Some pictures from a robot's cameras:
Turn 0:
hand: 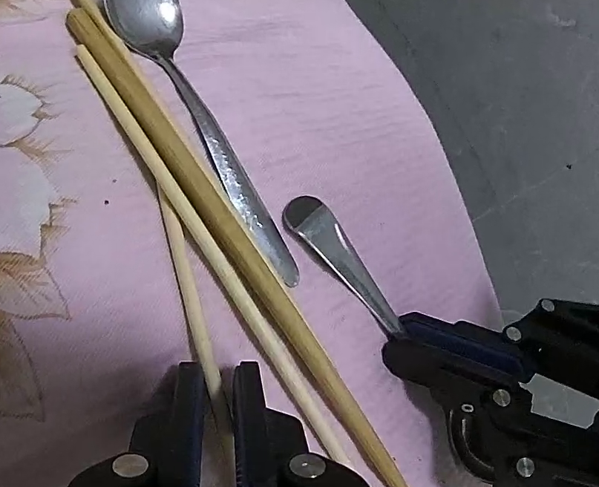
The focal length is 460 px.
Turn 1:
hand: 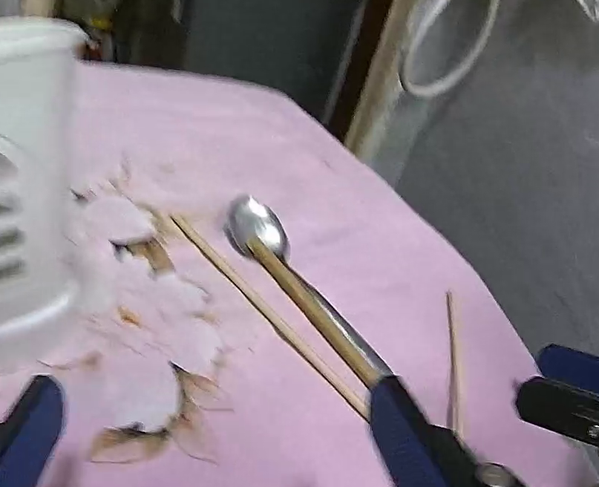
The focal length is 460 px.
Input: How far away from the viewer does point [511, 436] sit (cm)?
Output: 21.7
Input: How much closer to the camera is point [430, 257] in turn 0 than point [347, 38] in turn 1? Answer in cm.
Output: 106.3
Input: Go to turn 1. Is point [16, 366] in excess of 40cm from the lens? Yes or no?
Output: No.
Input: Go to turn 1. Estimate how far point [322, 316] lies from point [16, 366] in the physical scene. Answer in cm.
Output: 15.3
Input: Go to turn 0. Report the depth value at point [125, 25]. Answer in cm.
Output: 14.3
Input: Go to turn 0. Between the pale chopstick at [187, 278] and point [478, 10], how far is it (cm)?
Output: 75.5
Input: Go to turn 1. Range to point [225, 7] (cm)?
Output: 101.6
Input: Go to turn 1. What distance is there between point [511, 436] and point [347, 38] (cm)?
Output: 126.7
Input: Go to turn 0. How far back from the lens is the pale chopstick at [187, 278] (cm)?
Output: 12.7
